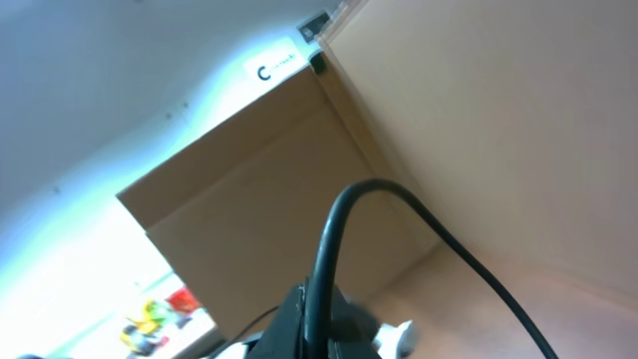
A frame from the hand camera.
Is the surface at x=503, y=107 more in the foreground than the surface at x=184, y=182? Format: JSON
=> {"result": true}
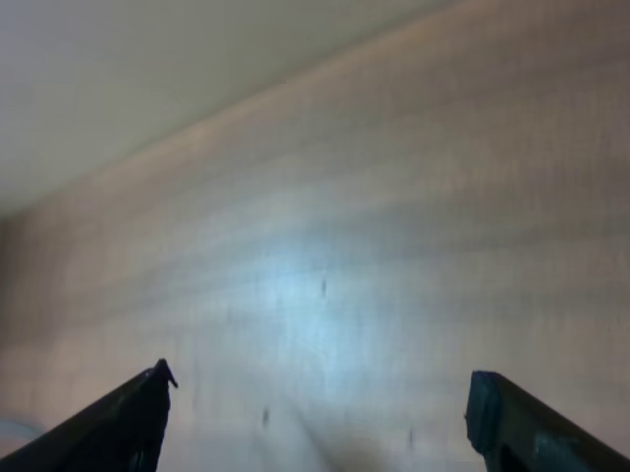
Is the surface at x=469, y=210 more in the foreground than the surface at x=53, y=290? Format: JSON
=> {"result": true}
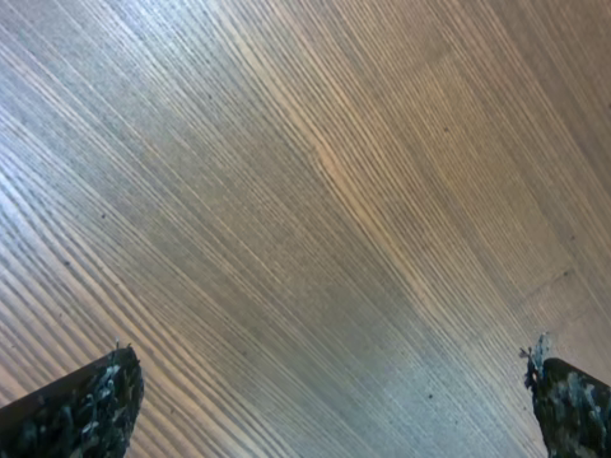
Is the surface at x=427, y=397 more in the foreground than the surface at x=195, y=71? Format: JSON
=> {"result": false}
